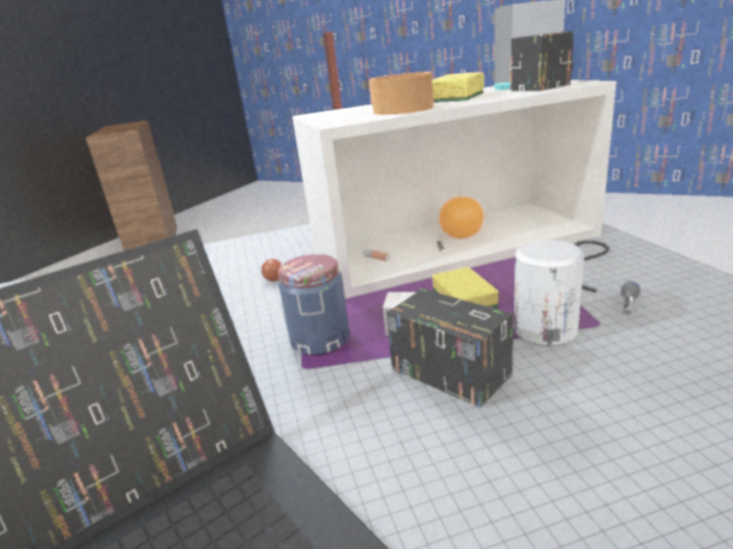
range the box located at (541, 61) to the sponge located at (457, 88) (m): 0.130
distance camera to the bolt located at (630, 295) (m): 0.649
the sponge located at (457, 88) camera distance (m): 0.758
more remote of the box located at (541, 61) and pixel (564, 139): pixel (564, 139)
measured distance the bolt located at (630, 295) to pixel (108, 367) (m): 0.609
